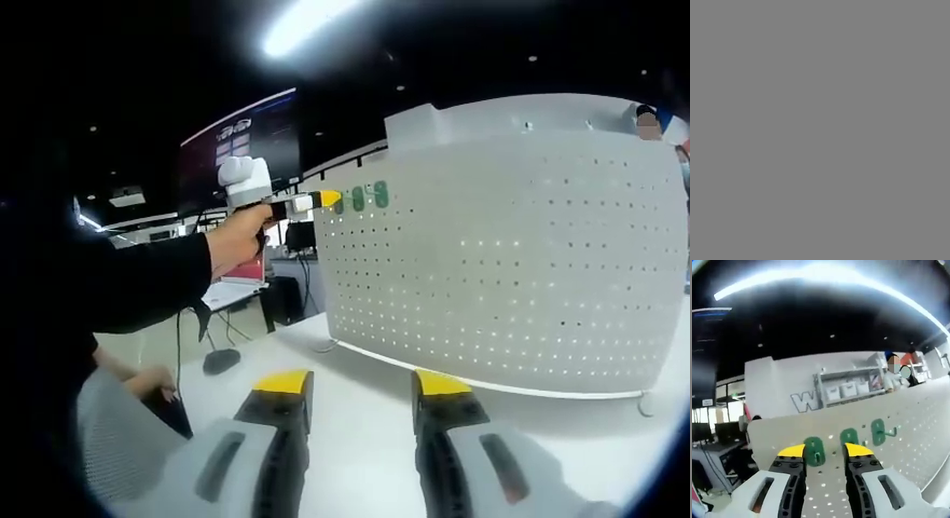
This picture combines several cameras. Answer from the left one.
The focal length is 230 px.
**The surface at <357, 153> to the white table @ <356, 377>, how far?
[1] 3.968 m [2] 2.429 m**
[1] 3.968 m

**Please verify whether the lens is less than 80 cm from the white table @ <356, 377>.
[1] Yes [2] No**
[1] Yes

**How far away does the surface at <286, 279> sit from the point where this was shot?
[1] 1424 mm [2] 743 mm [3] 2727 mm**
[3] 2727 mm

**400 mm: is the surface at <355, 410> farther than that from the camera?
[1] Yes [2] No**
[2] No

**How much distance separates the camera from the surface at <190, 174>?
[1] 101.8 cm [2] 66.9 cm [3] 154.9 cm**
[2] 66.9 cm

